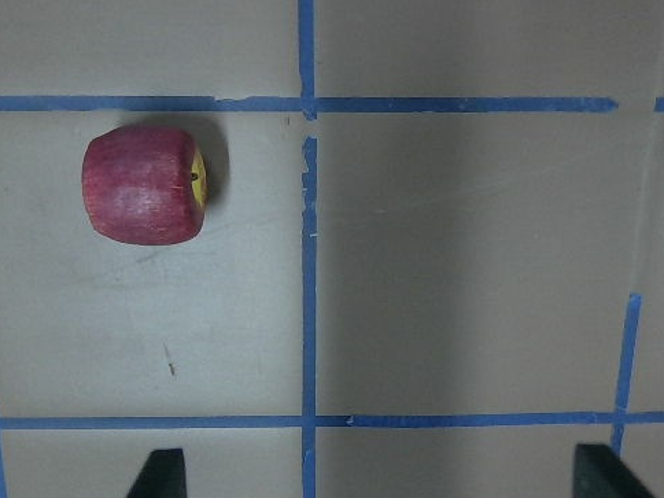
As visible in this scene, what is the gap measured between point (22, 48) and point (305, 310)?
25.9 centimetres

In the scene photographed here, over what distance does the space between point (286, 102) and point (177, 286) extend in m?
0.15

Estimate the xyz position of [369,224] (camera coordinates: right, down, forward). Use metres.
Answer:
(0.027, -0.018, 0.448)

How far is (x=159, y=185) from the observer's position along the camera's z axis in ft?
1.23

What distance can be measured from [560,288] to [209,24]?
30.8cm

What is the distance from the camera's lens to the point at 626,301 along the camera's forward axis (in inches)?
18.48

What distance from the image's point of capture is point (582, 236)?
455 mm

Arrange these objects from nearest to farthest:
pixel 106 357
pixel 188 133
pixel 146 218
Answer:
pixel 146 218 → pixel 188 133 → pixel 106 357

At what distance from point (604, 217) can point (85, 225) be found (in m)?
0.37

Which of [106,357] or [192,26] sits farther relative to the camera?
[106,357]

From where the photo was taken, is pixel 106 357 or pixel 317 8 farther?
pixel 106 357

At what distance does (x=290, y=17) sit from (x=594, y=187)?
0.787ft

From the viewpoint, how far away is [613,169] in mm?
441

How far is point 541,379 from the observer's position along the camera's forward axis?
486 mm

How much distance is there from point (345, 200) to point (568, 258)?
6.58 inches

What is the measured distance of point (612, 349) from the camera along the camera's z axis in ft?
1.58

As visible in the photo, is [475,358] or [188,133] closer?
[188,133]

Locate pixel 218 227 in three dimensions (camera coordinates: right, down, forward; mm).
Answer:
(-80, -16, 446)

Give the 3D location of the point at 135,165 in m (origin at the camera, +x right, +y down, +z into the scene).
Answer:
(-0.116, -0.049, 0.372)

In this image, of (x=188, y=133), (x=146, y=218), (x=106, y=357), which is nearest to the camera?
(x=146, y=218)

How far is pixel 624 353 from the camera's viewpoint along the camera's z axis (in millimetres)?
481

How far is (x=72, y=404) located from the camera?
1.576 ft

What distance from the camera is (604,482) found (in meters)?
0.13
